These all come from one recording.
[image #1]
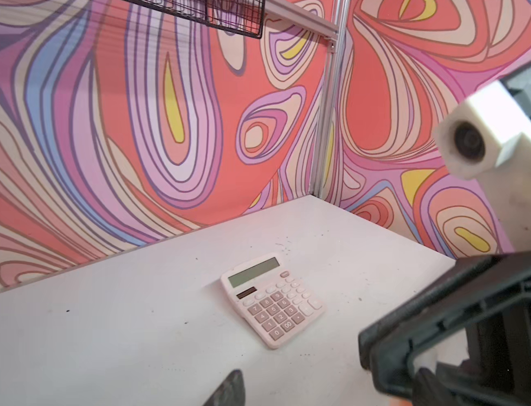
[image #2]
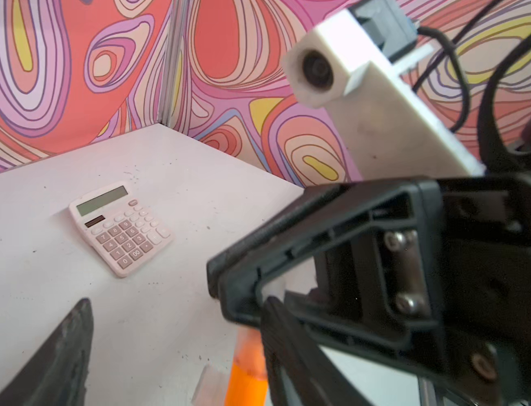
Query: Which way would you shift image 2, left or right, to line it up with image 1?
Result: right
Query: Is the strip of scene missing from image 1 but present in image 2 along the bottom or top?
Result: bottom
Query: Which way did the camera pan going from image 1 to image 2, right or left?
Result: right
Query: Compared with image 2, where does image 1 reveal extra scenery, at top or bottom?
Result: top
